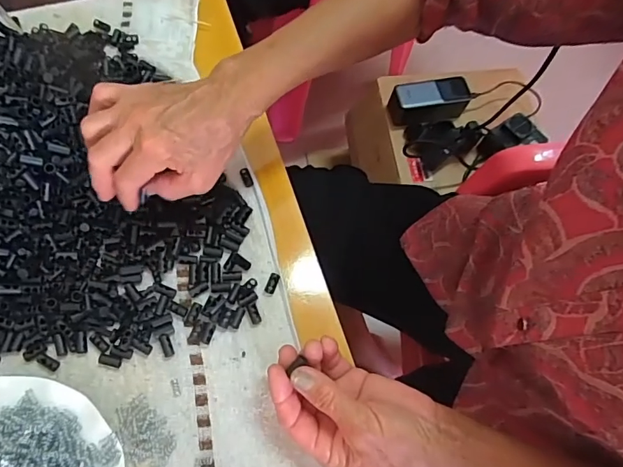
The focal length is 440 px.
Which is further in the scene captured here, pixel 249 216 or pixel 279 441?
pixel 249 216

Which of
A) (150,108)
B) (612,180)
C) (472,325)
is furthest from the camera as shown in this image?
(472,325)

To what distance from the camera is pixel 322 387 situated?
0.319 meters

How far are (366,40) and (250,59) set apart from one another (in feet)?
0.325

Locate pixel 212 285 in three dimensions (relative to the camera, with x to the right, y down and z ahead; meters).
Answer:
(-0.091, 0.047, 0.394)

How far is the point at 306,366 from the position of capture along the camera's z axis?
1.079 feet

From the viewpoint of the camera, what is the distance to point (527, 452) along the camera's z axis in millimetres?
343

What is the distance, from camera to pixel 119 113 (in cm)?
33.3

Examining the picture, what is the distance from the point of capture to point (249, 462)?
1.139 feet

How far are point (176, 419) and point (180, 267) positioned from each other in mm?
133

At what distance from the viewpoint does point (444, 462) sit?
31.2 centimetres

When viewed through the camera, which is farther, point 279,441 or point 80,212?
point 80,212

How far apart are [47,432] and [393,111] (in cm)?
72.7

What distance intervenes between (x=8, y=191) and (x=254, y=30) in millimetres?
517

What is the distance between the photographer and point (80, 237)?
1.270ft

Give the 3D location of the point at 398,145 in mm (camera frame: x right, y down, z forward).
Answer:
(152, -157, 823)

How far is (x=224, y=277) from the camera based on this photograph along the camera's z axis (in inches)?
15.67

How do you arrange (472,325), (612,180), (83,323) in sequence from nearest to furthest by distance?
(612,180)
(83,323)
(472,325)

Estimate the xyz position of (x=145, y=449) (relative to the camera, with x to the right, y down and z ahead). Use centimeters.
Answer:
(-13.4, 17.3, 33.5)

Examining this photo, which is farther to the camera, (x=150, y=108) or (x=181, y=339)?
(x=181, y=339)

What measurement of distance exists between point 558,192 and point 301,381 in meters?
0.221

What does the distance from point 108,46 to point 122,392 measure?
0.377 meters

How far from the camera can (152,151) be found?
0.317 m
